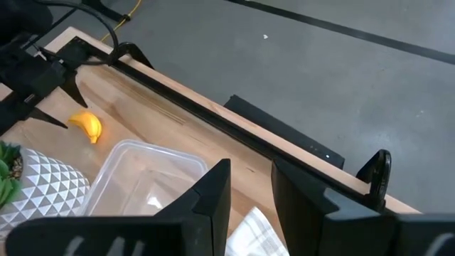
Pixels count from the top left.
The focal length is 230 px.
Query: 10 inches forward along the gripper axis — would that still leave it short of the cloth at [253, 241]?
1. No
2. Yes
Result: 1
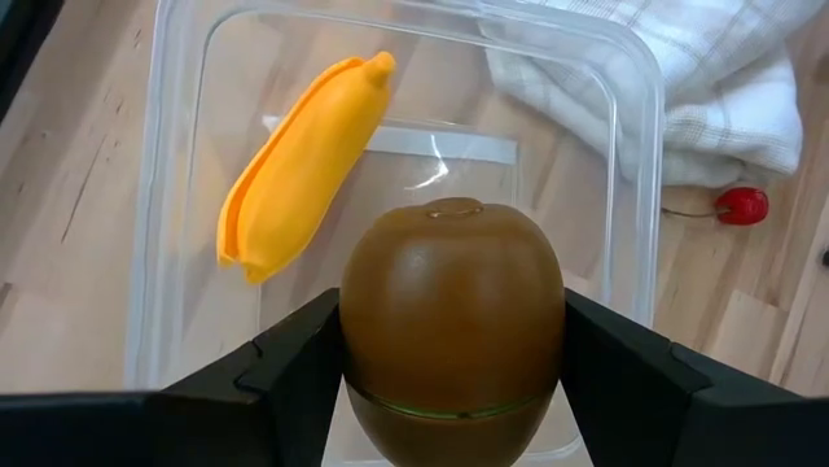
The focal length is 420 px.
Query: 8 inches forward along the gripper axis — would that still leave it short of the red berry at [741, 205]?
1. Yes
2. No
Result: 2
